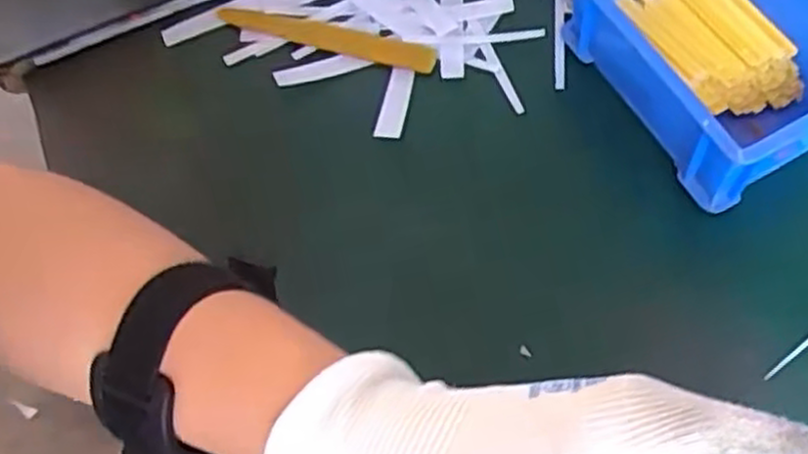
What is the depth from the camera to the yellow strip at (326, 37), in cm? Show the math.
Opposite edges: (217, 11), (436, 63)
Real size across the view ~ 12.9 cm
Size in the image = sqrt((436 - 217)**2 + (63 - 11)**2) = 225 px
Focal length ~ 760 px
Distance = focal length * real size / size in the image = 760 * 12.9 / 225 = 43.6 cm
